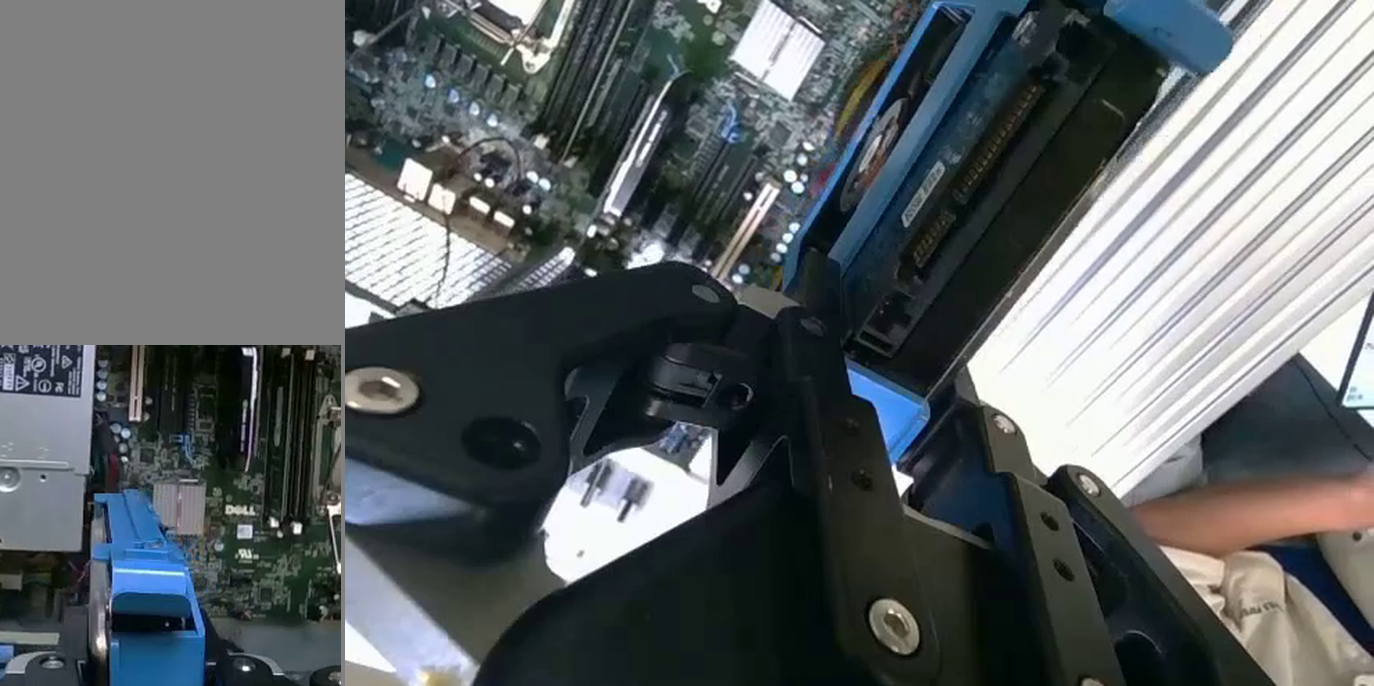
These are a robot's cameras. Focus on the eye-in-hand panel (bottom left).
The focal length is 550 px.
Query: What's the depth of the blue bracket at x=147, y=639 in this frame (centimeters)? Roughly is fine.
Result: 12 cm
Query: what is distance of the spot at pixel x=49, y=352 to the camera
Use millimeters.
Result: 284 mm
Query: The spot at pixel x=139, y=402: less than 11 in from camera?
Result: Nope
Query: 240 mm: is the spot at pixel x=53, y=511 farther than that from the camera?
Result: Yep
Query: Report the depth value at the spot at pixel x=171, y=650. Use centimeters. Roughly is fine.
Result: 13 cm
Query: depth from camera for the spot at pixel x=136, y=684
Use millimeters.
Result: 125 mm
